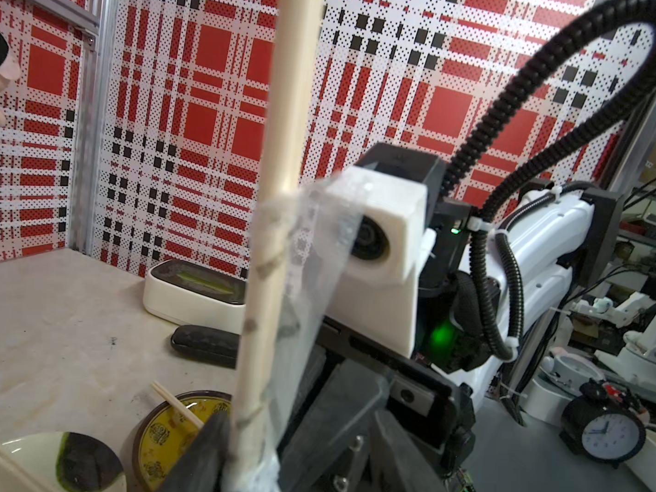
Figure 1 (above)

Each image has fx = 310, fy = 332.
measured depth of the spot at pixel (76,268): 57.5 cm
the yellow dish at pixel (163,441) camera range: 32.2 cm
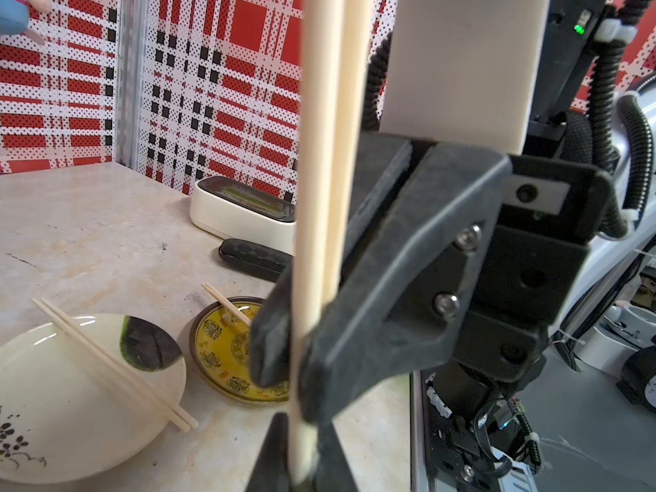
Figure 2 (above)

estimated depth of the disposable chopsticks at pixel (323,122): 4.7 cm
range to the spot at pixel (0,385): 21.2 cm
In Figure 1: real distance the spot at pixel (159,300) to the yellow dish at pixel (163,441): 24.6 cm
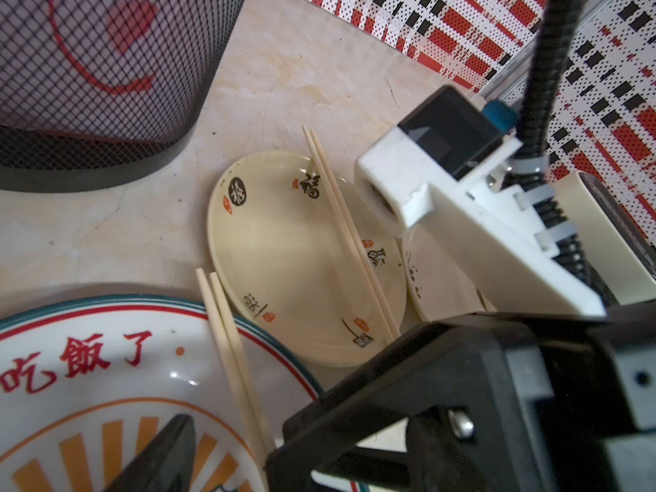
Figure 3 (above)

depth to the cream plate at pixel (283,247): 20.7 cm
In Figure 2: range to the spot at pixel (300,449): 6.4 cm
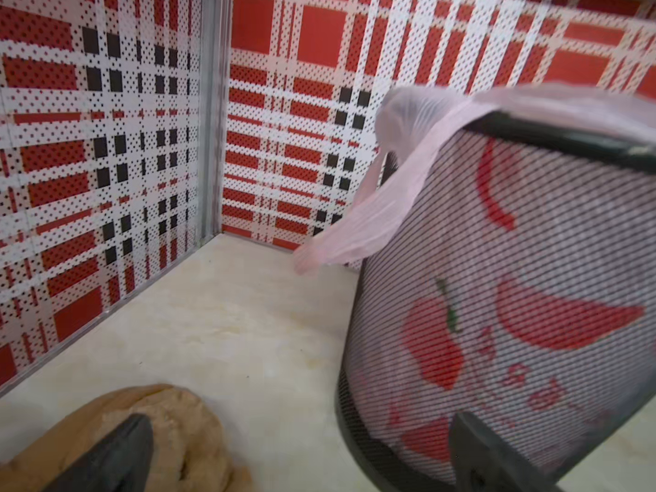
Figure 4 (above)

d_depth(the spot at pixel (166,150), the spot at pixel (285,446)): 20.0 cm
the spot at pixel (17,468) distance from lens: 13.0 cm
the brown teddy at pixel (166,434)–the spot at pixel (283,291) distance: 31.9 cm
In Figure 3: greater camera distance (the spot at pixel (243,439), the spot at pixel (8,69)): the spot at pixel (243,439)
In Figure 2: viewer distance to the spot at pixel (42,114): 52.8 cm
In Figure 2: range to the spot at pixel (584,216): 10.0 cm
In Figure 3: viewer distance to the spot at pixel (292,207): 23.1 cm
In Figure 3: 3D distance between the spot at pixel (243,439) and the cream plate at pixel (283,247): 10.8 cm
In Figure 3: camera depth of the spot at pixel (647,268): 44.7 cm
